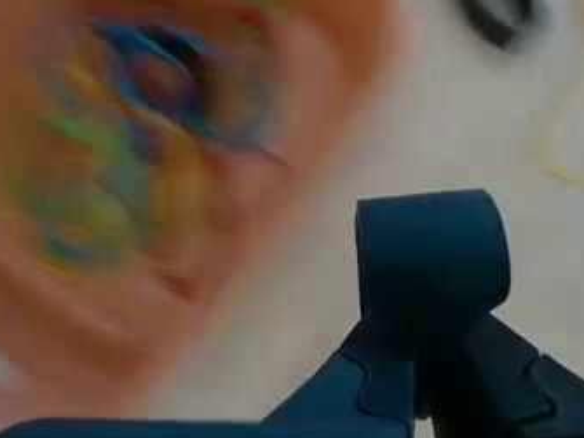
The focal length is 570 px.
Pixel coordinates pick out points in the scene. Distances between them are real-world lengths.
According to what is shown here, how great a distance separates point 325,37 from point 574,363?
193 millimetres

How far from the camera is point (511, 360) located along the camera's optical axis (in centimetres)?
6.9

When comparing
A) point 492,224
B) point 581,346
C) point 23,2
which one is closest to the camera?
point 492,224

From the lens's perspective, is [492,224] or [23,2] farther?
[23,2]

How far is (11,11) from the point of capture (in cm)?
23.0

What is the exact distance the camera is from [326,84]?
0.264 metres

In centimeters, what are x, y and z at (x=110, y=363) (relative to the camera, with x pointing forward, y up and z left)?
(25.2, -6.2, 7.7)

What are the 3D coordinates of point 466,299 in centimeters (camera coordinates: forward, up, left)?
(8.0, -1.2, -2.5)

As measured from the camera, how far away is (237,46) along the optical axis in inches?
10.45

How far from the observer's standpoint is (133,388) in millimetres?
244

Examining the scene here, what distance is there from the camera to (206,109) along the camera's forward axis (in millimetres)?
264

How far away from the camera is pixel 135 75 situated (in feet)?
0.869

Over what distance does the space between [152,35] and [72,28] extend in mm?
35

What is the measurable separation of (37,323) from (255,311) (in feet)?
0.306

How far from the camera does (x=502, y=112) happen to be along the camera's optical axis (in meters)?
0.258

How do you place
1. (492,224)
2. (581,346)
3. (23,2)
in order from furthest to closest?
(581,346) > (23,2) > (492,224)

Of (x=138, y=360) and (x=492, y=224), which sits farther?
(x=138, y=360)

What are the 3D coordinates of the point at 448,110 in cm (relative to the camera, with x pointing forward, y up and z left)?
(26.0, 5.1, -7.4)

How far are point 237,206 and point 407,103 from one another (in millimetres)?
93

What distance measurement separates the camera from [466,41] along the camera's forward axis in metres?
0.260

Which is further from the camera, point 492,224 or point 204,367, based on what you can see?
point 204,367

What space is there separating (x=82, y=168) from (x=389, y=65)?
15.0 centimetres
